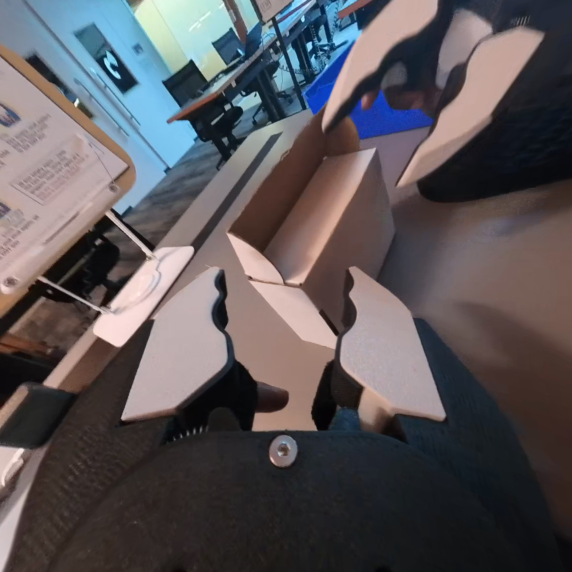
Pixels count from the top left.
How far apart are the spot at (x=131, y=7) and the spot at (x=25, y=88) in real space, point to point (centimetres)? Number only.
602.6
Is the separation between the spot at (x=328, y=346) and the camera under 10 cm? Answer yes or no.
No.
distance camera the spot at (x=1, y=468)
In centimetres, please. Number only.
35.9
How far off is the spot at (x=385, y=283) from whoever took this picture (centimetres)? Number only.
24.6
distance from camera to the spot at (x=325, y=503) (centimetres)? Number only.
4.2
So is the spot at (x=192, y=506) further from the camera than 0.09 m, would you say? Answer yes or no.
No.
